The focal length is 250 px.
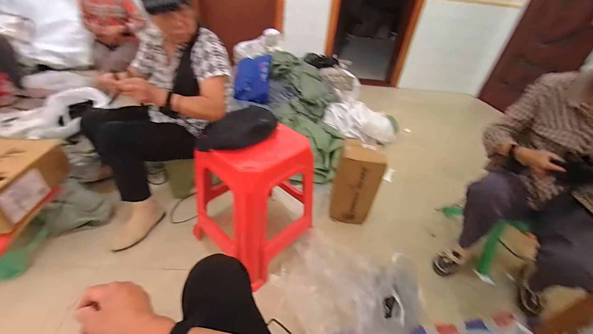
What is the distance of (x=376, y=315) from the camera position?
766mm

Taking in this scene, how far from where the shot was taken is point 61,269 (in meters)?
0.887

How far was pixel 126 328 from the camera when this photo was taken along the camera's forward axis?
0.317 m

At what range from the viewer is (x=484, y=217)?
2.898 feet

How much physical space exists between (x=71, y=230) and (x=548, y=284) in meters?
1.753

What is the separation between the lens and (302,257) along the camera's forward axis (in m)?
1.011

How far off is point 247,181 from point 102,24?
2353 millimetres

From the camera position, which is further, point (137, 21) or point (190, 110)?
point (137, 21)

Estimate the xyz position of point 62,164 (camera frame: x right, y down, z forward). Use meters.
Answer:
(-0.864, -0.009, 0.921)

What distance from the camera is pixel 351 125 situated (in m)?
1.754

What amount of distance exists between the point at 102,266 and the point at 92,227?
220 millimetres

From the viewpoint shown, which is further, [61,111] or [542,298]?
[61,111]

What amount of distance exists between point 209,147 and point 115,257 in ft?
2.008

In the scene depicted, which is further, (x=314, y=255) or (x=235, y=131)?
(x=314, y=255)

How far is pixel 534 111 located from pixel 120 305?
4.295ft

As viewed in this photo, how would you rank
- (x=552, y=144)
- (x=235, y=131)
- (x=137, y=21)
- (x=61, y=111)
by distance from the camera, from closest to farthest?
(x=235, y=131) → (x=552, y=144) → (x=61, y=111) → (x=137, y=21)

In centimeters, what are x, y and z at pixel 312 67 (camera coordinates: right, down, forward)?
(14.2, -89.1, 224.4)

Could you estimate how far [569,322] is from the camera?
2.417 feet

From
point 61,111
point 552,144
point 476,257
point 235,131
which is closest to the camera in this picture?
point 235,131

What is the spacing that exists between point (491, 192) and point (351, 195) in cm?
49.5

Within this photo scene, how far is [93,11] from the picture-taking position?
203.8cm

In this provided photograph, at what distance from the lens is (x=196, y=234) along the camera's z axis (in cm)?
107.9

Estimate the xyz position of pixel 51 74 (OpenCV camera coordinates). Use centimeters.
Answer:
(-198.1, -74.9, 202.2)
